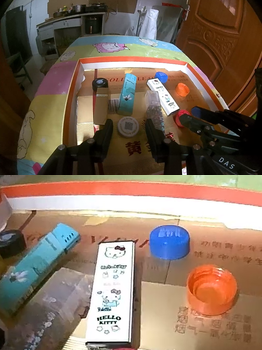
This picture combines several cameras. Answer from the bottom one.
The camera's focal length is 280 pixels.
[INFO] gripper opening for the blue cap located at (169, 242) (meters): 0.030
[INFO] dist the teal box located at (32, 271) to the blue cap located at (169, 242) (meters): 0.097
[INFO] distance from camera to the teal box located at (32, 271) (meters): 0.183
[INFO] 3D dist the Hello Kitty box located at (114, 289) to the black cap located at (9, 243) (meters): 0.109
